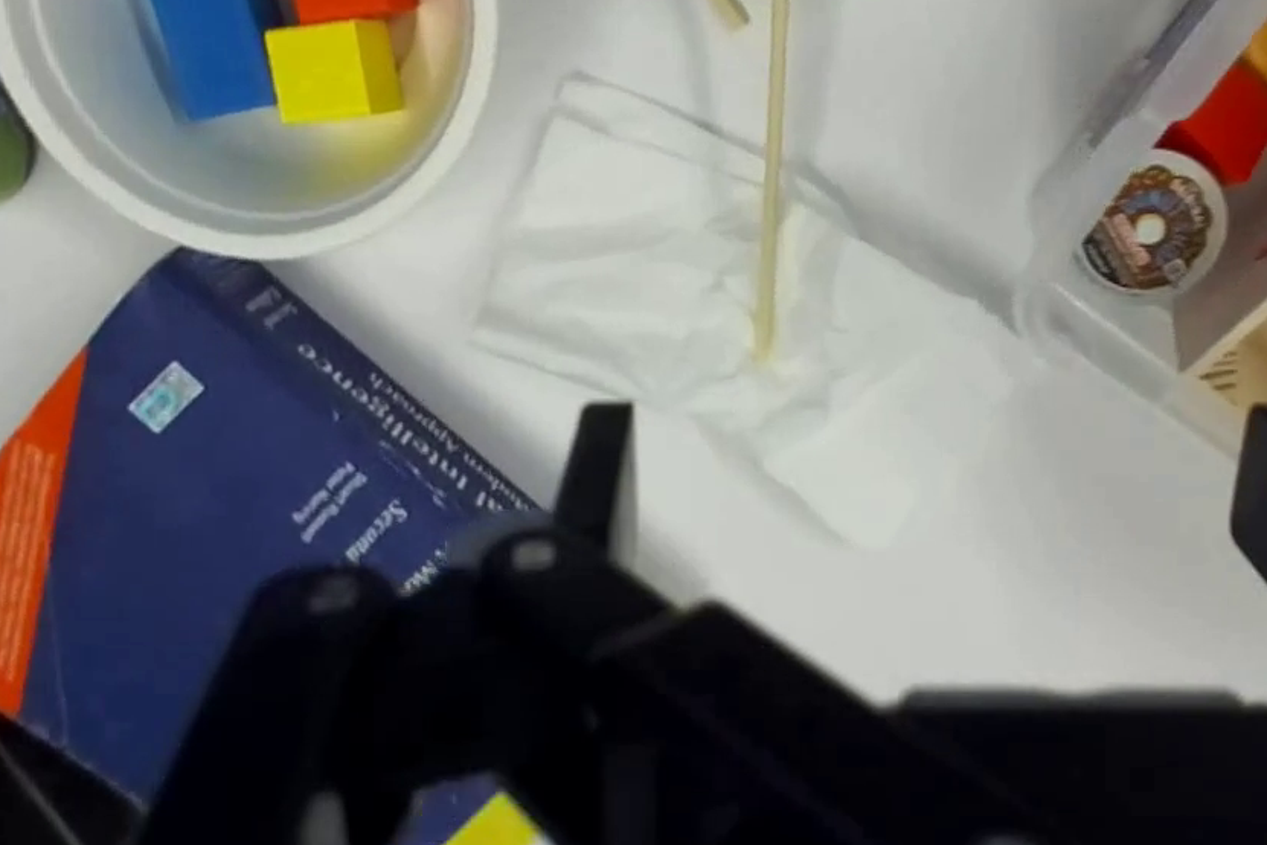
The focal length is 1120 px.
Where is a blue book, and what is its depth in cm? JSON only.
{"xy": [243, 528], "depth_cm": 39.4}
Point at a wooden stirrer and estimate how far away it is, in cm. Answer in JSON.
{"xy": [775, 119], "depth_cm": 37.3}
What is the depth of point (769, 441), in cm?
41.9
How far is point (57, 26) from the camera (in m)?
0.343
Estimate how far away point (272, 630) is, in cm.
10.2
